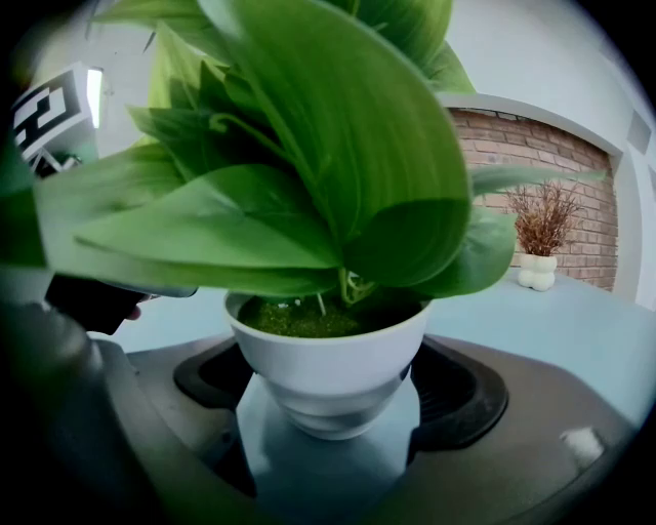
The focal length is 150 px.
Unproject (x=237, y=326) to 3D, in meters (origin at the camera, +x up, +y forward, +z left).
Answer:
(-0.034, 0.069, 0.047)

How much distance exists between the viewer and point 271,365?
6.8 centimetres

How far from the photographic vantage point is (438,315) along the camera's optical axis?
199mm

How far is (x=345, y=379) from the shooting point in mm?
67

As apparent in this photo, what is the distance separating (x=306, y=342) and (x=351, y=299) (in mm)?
48

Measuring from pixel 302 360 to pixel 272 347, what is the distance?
0.049 ft

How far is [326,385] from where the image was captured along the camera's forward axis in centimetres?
6.8

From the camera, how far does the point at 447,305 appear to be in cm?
22.2

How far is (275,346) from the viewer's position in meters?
0.06

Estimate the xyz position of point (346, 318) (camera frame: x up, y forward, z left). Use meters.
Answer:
(-0.040, 0.102, -0.012)

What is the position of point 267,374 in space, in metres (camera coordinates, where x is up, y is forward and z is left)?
(-0.067, 0.075, 0.037)

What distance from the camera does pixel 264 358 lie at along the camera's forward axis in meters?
0.07

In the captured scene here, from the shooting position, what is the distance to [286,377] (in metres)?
0.07

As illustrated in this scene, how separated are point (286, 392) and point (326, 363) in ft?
0.15

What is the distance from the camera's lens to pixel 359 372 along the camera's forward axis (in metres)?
0.07
